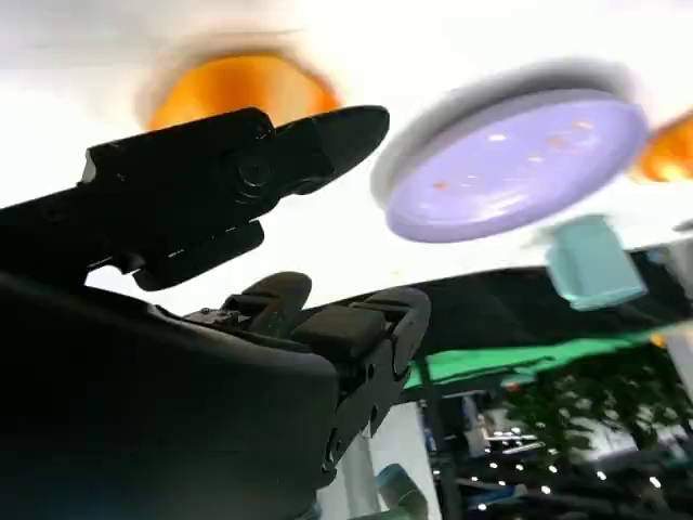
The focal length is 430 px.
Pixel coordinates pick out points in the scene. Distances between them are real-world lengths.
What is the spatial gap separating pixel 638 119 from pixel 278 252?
0.308 meters

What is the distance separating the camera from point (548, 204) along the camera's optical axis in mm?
386

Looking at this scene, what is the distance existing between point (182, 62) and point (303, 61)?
56 mm

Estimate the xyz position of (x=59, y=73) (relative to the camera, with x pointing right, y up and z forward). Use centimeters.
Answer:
(-12.7, 8.4, 18.5)

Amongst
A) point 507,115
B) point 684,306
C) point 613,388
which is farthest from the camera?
point 613,388

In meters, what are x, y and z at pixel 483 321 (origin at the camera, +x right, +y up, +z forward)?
(0.300, -0.125, 0.930)

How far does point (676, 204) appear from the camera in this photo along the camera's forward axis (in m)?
0.519

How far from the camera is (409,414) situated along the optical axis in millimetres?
2777

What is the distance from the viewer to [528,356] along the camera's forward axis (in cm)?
101.1

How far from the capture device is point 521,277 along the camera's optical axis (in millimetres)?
967

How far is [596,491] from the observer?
4112 millimetres

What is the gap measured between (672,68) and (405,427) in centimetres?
275.2

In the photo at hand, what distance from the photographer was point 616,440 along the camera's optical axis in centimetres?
393.8

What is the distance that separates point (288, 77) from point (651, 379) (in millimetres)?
4230

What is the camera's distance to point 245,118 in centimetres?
8.1

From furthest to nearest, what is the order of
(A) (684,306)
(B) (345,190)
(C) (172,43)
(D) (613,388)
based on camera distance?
(D) (613,388), (A) (684,306), (B) (345,190), (C) (172,43)

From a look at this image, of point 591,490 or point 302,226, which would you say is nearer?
point 302,226

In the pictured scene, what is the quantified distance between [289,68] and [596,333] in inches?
38.16

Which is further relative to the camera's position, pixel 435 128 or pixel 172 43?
pixel 435 128

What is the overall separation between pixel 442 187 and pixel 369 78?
0.482 ft

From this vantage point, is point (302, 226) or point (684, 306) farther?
point (684, 306)

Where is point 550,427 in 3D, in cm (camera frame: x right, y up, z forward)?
(189.0, -151.4, 390.3)

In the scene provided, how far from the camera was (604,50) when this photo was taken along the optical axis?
0.784 ft
